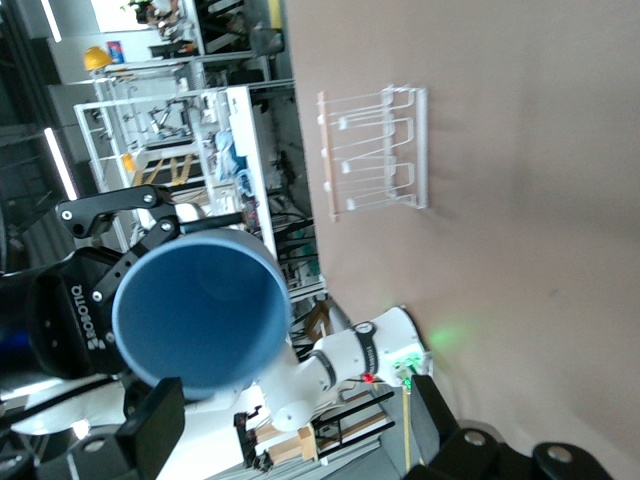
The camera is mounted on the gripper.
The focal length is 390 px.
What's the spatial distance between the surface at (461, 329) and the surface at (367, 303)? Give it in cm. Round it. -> 47 cm
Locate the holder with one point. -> (375, 165)
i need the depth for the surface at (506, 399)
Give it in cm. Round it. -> 69 cm
